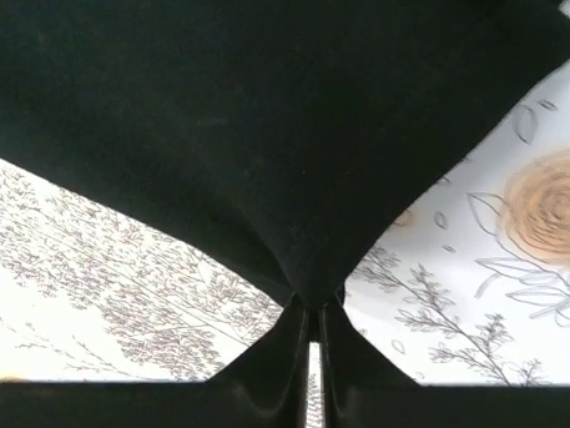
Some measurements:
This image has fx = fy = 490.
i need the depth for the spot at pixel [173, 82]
Around 5.5 inches.
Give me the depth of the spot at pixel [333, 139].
Around 5.3 inches.
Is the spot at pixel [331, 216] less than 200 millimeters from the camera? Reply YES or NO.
YES.
